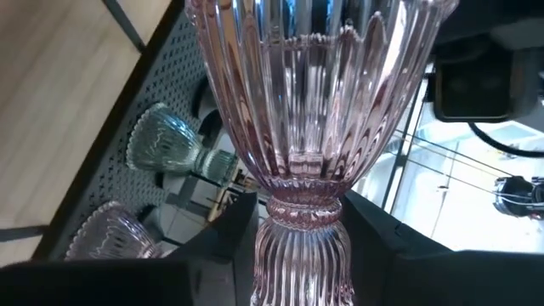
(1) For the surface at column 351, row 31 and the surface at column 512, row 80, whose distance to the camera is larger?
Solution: The surface at column 512, row 80.
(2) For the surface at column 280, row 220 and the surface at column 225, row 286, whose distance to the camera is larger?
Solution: The surface at column 280, row 220.
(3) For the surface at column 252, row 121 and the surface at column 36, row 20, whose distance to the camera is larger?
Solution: The surface at column 36, row 20.
